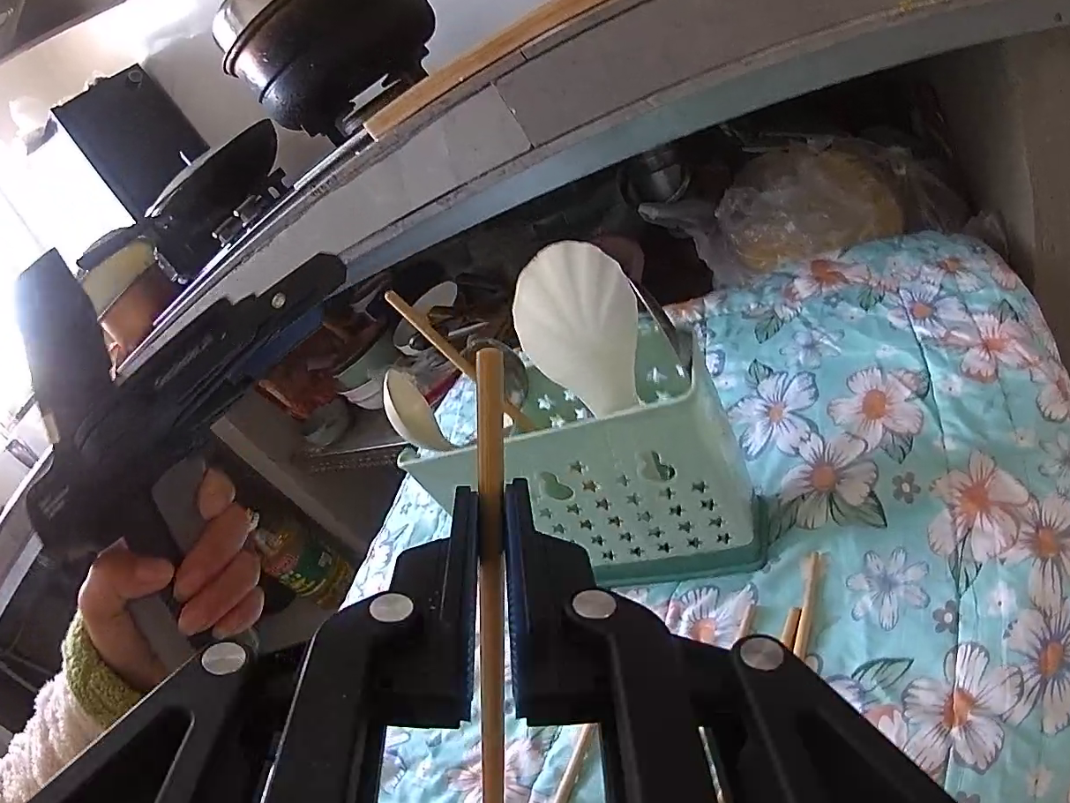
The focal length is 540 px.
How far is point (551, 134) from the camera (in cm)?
35.4
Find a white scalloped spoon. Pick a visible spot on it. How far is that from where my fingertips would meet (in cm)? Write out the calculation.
Where the fingertips would meet: at (490, 519), depth ≈ 12.9 cm
White scalloped spoon: at (572, 325), depth ≈ 27.7 cm
Forward = object depth − fingertip depth = 27.7 − 12.9 = 14.8 cm
Right of the fingertips ≈ 4.3 cm
Down from the fingertips ≈ -5.9 cm
Total distance = √(forward² + right² + down²) = √(14.8² + 4.3² + (-5.9)²) = 16.5 cm
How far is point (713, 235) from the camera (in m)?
0.601
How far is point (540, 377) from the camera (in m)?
0.322
